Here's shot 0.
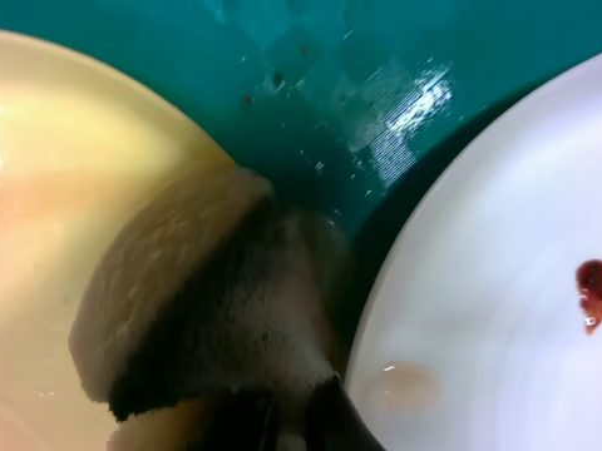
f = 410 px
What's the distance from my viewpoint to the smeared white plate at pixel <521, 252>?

11.4 cm

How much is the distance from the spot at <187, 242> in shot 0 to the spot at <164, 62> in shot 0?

4.9 cm

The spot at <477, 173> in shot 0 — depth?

10.8 cm

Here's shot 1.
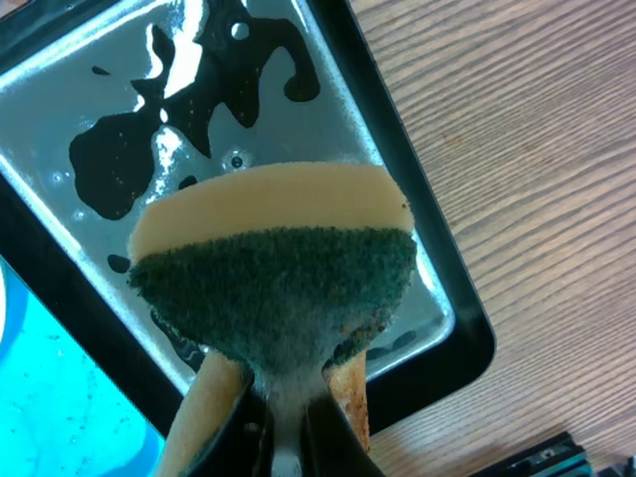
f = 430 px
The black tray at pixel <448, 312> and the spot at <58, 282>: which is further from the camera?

the black tray at pixel <448, 312>

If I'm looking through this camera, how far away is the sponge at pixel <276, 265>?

7.7 cm

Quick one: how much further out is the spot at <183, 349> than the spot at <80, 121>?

5.1 cm

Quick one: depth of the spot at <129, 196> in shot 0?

11.3 cm

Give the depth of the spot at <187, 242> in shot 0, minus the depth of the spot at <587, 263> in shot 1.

-19.3 cm

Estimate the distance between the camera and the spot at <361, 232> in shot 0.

11.1 cm

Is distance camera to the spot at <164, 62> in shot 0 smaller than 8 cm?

nope

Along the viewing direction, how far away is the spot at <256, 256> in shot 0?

9.6 cm

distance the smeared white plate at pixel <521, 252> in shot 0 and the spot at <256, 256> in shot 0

7.4 cm

